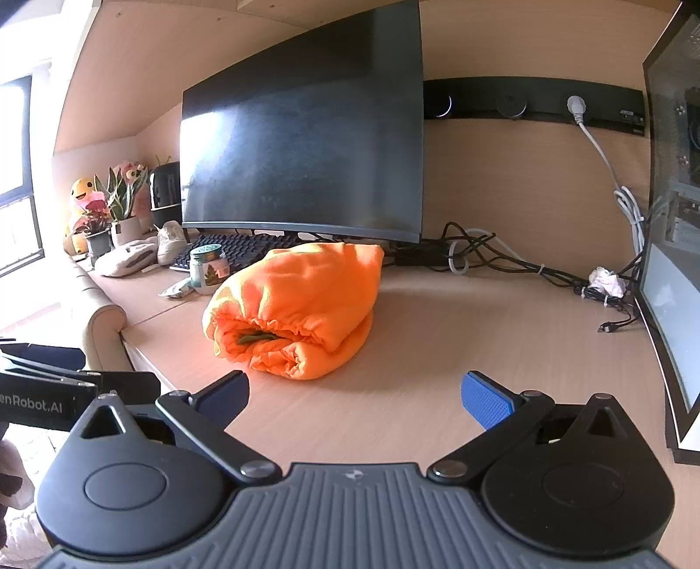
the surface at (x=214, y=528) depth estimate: 38mm
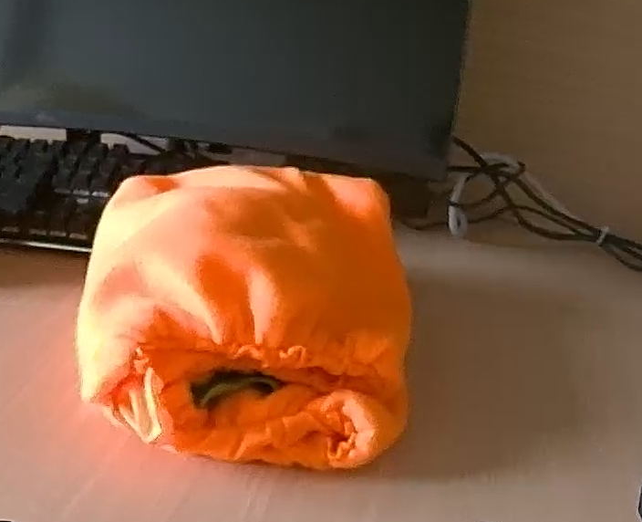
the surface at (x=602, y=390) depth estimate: 435mm
